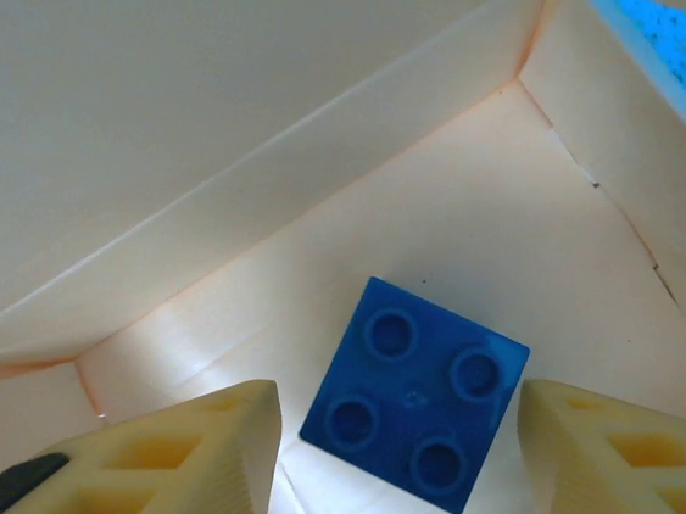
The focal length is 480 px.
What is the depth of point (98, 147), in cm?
6.6
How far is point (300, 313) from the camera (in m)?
0.13
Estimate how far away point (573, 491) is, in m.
0.07
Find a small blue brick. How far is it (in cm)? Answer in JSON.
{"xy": [414, 412], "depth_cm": 8.4}
